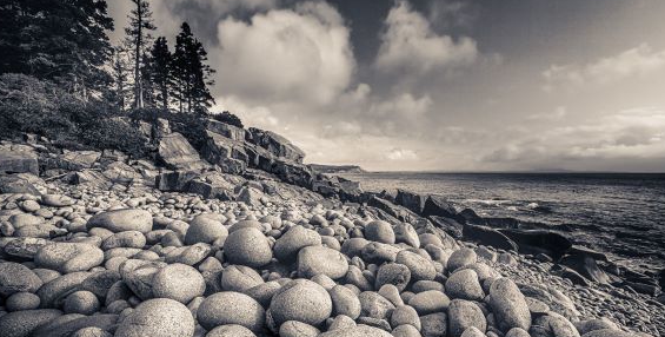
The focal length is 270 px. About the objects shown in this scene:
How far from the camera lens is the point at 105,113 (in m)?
19.7

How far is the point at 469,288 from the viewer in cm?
478

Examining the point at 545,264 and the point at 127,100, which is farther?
the point at 127,100

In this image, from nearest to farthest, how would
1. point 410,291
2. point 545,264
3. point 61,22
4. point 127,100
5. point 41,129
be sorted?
point 410,291 → point 545,264 → point 41,129 → point 61,22 → point 127,100

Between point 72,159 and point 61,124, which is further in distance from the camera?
point 61,124

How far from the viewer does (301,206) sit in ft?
52.9

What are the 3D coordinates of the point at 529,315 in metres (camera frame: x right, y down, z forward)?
(3.17, 2.36, 4.34)

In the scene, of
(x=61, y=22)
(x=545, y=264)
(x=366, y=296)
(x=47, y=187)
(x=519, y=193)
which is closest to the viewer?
(x=366, y=296)

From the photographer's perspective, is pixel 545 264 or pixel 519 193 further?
pixel 519 193

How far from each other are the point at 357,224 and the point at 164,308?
548 cm

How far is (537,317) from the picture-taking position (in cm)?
446

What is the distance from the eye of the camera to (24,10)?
2473cm

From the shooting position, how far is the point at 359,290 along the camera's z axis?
480 cm

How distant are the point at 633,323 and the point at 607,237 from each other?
45.6ft

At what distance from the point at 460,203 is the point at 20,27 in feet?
152

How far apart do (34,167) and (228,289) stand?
41.2 feet

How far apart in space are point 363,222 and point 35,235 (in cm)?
780

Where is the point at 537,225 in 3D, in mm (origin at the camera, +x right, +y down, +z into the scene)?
(15435, 4297, 20238)

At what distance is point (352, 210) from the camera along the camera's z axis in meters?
17.9

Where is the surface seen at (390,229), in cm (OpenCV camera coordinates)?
(148, 155, 694)

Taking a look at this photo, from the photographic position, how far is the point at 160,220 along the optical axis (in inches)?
273

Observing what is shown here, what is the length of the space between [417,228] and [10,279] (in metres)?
14.7

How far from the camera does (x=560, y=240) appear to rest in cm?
1337
